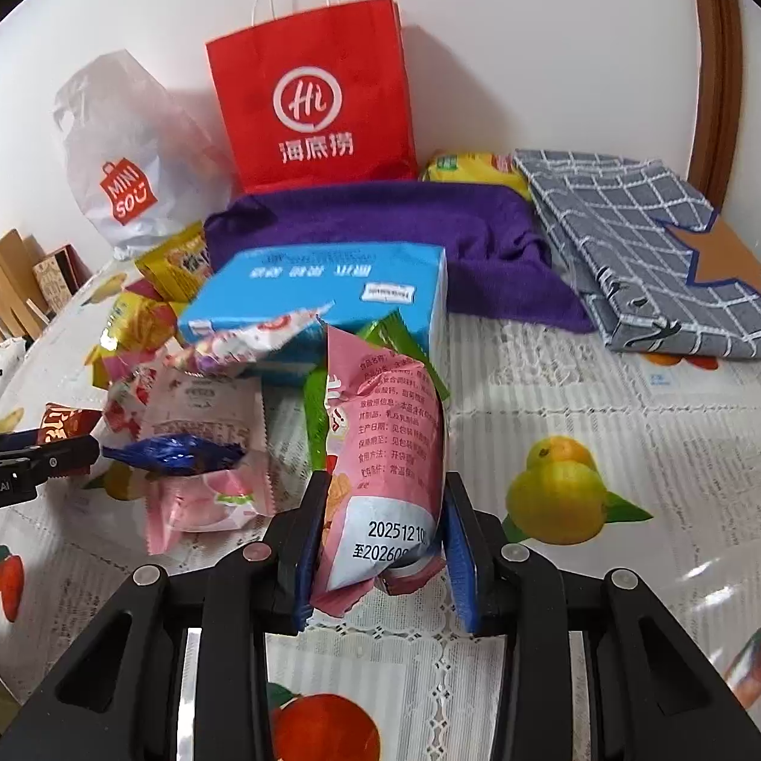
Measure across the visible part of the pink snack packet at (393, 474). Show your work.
Physical size: about 3.0 cm
Edge pixels: (333, 471), (443, 478)
Size in pixels = sqrt((443 - 333)^2 + (478 - 471)^2) = 110 px
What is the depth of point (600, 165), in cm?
35.6
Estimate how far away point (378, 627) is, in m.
0.129
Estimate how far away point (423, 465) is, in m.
0.096
